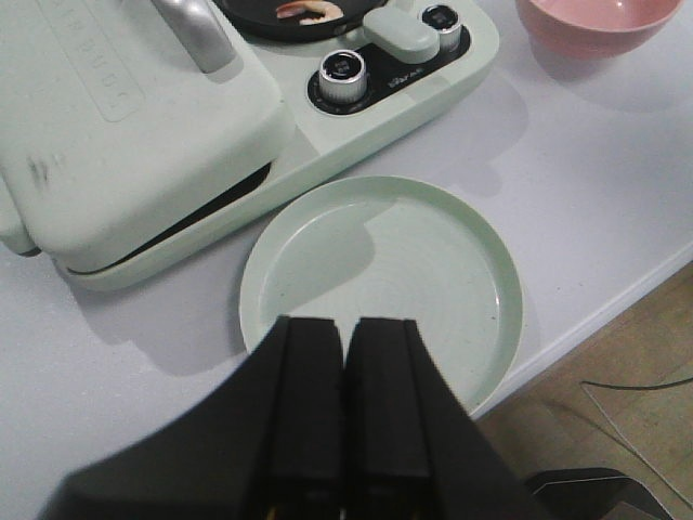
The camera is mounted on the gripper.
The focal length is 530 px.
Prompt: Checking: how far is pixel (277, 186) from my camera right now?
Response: approximately 13.8 inches

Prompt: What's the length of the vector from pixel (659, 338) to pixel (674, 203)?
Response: approximately 34.6 inches

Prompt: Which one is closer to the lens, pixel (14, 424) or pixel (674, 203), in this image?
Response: pixel (14, 424)

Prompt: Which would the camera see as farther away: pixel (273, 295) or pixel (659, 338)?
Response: pixel (659, 338)

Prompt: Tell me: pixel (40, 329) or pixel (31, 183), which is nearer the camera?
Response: pixel (31, 183)

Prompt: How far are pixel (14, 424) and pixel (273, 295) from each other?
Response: approximately 7.0 inches

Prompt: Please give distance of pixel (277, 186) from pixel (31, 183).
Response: approximately 5.5 inches

